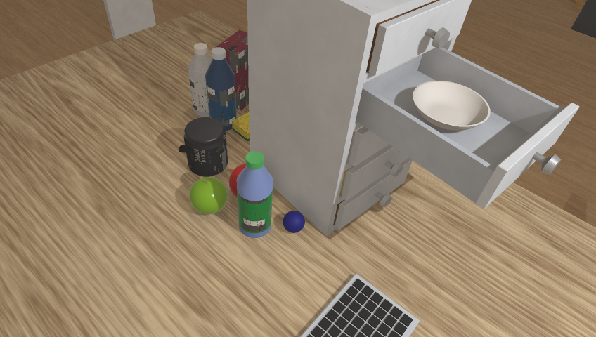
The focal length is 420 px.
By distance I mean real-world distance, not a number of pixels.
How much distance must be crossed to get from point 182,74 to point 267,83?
0.523 metres

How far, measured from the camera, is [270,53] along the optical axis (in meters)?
0.682

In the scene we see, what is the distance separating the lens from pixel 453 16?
61.4 cm

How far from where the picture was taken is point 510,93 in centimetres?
63.0

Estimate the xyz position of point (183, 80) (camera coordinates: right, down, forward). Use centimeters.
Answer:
(-31.2, -24.1, 114.2)

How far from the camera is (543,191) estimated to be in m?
2.029

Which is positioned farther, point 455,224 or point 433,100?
point 455,224

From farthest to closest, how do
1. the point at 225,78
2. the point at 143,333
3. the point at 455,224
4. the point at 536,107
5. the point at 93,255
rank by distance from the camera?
the point at 225,78 → the point at 455,224 → the point at 93,255 → the point at 143,333 → the point at 536,107

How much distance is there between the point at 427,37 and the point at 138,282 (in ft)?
1.992

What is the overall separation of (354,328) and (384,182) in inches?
11.33

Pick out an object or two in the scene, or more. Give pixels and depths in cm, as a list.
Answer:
- jar (206, 146): 83.6 cm
- bowl (450, 105): 66.4 cm
- bottle (221, 89): 92.2 cm

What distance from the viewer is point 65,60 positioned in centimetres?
116.9

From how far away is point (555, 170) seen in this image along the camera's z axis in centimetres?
213.9

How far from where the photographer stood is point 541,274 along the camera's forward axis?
78.2 centimetres

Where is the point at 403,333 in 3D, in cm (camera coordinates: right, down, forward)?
(16.9, 26.5, 66.9)

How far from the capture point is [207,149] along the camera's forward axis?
837mm

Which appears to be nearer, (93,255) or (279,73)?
(279,73)

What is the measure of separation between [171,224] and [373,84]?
1.500 ft
